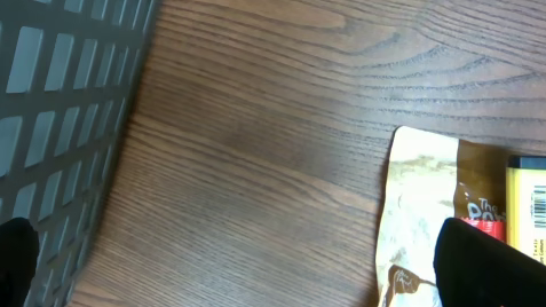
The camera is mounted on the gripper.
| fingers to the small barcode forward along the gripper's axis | 10.5 centimetres. |
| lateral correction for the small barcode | 18.7 centimetres right. |
